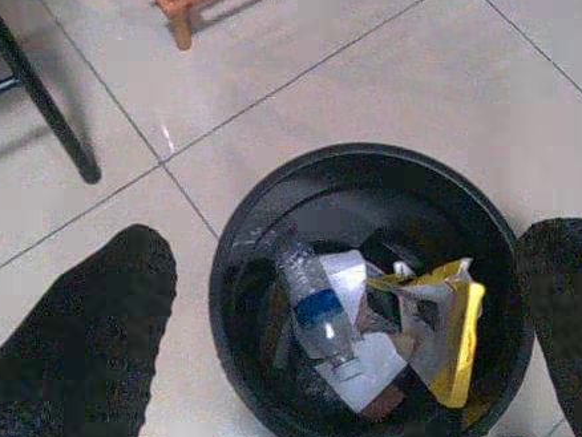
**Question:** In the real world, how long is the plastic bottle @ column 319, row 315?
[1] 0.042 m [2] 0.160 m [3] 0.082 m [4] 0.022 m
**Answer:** 2

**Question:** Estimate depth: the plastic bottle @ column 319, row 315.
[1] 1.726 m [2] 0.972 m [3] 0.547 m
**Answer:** 3

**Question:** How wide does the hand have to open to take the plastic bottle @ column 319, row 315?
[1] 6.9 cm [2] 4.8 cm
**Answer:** 2

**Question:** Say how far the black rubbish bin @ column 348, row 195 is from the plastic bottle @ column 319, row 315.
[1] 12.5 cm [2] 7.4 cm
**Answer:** 1

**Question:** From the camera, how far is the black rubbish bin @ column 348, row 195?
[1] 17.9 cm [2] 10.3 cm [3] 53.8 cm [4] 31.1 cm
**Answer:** 3

